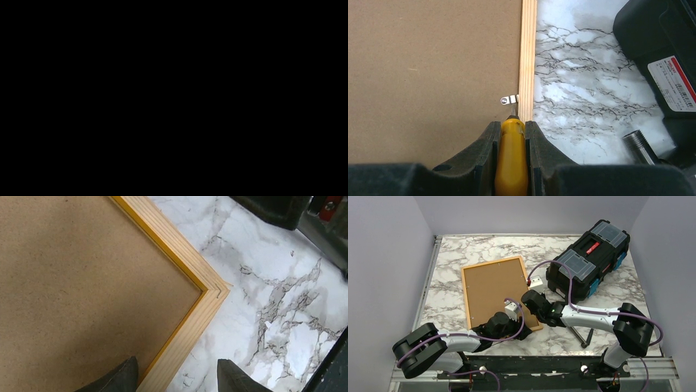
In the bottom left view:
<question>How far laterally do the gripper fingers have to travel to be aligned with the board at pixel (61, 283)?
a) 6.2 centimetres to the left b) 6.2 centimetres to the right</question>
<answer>a</answer>
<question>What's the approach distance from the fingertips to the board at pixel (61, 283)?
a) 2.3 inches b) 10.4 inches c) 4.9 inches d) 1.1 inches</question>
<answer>d</answer>
